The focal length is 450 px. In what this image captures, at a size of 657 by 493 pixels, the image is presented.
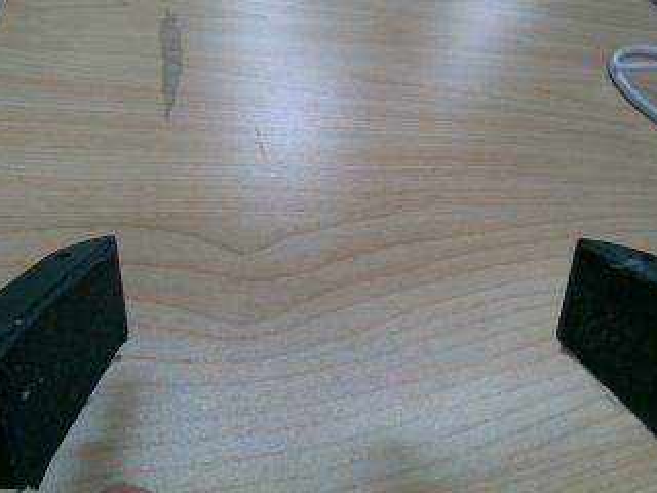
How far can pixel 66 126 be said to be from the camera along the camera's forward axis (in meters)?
0.154

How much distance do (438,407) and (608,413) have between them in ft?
0.179

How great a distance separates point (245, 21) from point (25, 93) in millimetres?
118

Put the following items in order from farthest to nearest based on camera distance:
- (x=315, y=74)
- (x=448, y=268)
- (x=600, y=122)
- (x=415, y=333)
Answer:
(x=600, y=122)
(x=315, y=74)
(x=448, y=268)
(x=415, y=333)

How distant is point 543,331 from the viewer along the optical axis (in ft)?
0.494

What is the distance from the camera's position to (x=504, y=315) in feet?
0.496

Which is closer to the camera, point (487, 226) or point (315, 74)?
point (487, 226)

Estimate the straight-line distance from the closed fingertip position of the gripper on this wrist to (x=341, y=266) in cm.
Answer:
3.5

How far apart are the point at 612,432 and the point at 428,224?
0.084 metres

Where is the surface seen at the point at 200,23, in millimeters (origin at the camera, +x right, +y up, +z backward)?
(-65, 113, -221)

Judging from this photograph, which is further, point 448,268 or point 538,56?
point 538,56

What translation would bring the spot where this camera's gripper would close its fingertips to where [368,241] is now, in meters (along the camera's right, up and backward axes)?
(0.012, 0.004, -0.045)

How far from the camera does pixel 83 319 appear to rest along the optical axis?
74 mm

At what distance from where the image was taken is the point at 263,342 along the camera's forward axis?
0.123m

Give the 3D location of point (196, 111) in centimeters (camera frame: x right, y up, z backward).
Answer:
(-5.4, 5.4, -17.7)

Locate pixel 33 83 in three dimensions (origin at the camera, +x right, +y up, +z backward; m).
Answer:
(-0.114, 0.063, -0.164)

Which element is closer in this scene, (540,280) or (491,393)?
(491,393)

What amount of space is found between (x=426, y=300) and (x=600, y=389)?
0.057 m

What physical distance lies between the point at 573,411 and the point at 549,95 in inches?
7.65

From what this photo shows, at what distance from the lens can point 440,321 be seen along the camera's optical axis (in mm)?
143

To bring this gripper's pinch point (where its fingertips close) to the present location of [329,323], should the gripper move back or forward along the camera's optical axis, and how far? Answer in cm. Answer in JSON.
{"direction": "forward", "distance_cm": 2.0}

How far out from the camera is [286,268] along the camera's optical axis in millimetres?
140

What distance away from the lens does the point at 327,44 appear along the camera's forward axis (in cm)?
23.9

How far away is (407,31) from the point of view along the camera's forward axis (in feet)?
0.893

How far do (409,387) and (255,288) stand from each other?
5.2 cm

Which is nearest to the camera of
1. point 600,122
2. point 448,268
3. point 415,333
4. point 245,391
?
point 245,391

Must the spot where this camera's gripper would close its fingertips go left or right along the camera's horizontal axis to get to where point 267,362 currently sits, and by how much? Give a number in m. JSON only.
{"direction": "left", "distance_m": 0.018}
